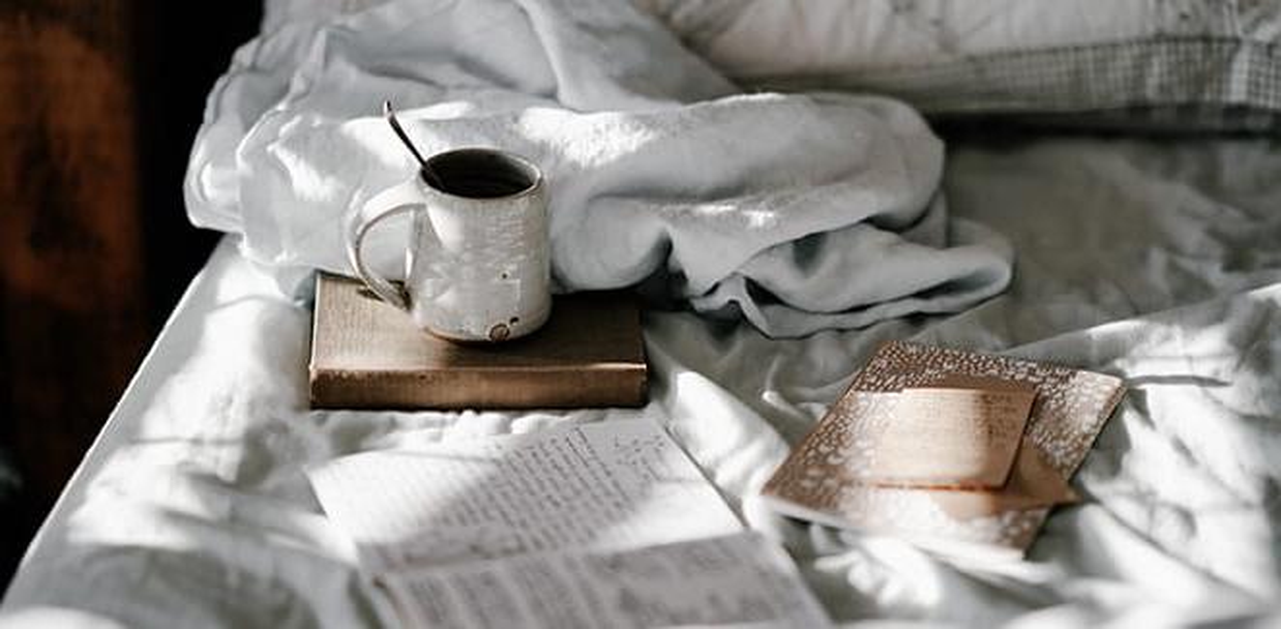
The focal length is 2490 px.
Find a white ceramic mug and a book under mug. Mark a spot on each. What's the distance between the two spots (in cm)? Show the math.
White ceramic mug: at (467, 246), depth: about 138.3 cm
Book under mug: at (473, 370), depth: about 138.8 cm
Difference across the image: about 6.9 cm
Depth difference = 138.8 - 138.3 = 0.5 cm
Distance = sqrt(difference across the image^2 + depth difference^2) = sqrt(6.9^2 + 0.5^2) = 6.9 cm
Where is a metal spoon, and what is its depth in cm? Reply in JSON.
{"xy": [411, 148], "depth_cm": 138.8}
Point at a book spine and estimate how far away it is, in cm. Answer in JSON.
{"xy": [482, 389], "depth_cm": 139.4}
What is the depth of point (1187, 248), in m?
1.581
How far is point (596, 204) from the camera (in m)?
1.487
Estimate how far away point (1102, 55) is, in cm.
170.5
